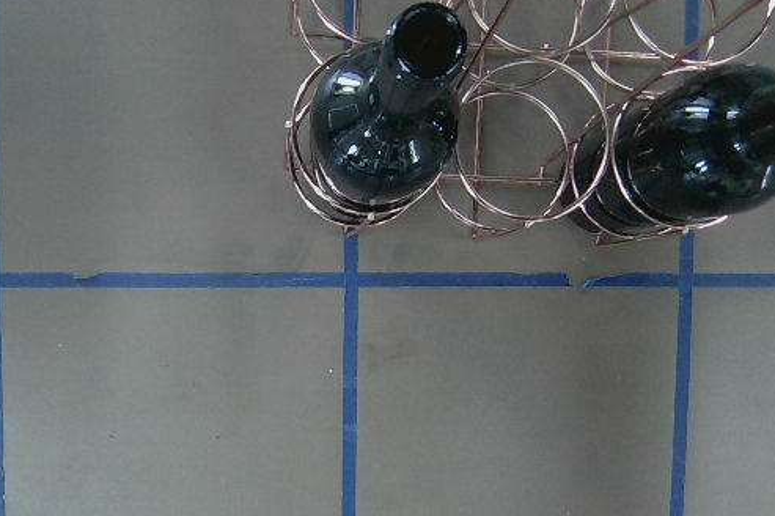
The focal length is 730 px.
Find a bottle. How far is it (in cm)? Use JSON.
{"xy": [387, 99], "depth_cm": 28.6}
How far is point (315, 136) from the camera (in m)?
0.343
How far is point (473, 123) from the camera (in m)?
0.498
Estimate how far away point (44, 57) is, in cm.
48.2
